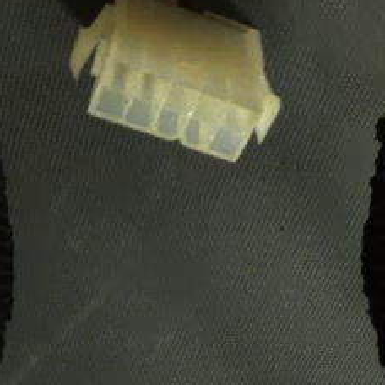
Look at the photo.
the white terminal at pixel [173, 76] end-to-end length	0.035 meters
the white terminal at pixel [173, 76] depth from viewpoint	0.148 meters
